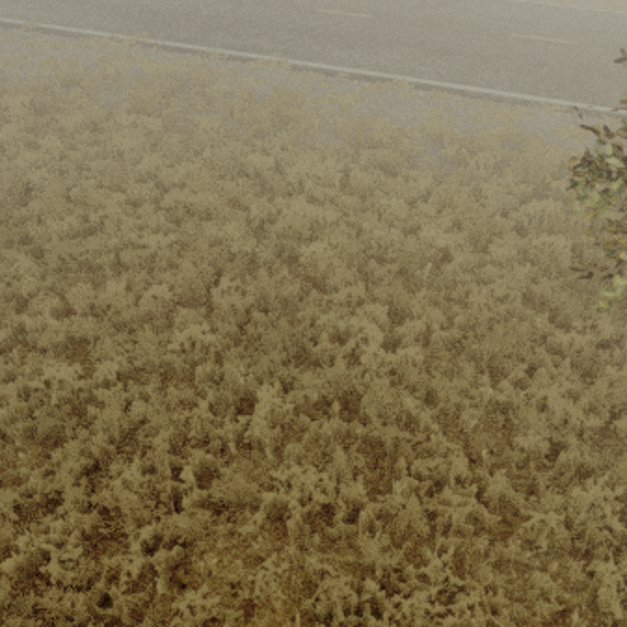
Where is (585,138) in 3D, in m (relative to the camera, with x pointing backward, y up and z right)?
(-12.34, 3.83, 5.95)

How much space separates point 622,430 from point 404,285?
3.75 meters

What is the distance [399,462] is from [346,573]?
4.40 feet

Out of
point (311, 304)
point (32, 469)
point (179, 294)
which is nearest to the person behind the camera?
point (32, 469)

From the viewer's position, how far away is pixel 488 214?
31.7 feet

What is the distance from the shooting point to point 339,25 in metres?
16.6

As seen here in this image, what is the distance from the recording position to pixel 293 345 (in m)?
8.45

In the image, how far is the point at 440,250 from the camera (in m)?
10.2

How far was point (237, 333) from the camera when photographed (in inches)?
347

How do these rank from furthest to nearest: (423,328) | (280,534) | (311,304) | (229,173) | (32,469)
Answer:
(229,173) > (311,304) > (423,328) > (32,469) > (280,534)

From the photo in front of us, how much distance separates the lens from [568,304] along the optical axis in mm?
8664

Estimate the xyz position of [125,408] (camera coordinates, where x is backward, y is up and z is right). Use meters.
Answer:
(-8.11, -1.20, -2.43)

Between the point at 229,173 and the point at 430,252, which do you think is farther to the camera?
the point at 229,173

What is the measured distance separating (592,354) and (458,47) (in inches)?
411

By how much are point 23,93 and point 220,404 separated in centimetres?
1009

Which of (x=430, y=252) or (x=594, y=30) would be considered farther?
(x=594, y=30)

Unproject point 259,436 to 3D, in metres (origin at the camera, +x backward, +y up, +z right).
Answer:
(-7.40, -1.44, -0.62)

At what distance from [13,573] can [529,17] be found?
18.3 metres

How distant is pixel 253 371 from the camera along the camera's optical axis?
313 inches

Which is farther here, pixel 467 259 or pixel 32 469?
pixel 467 259

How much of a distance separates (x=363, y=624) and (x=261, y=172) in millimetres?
8182

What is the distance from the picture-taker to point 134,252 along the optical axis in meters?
9.91

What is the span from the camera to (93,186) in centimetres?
1131
